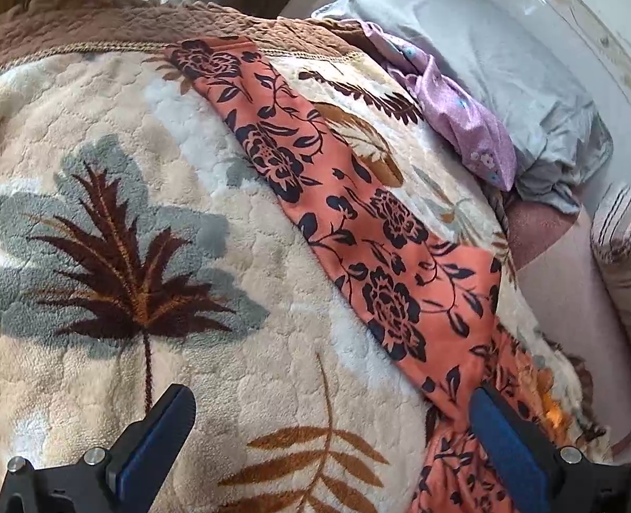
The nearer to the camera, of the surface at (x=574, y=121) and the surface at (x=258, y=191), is the surface at (x=258, y=191).
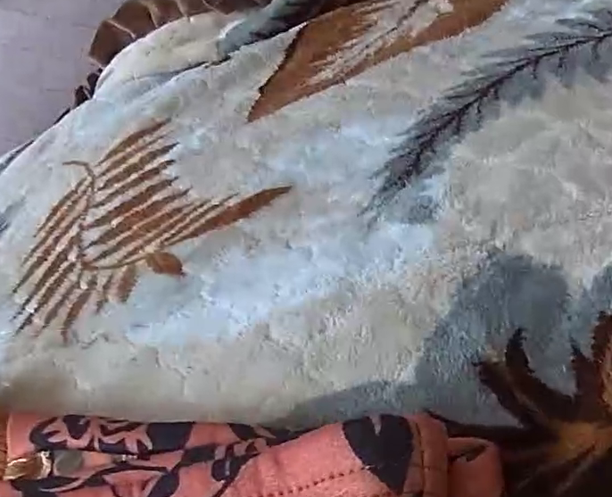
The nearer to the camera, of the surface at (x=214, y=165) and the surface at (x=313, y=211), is the surface at (x=313, y=211).
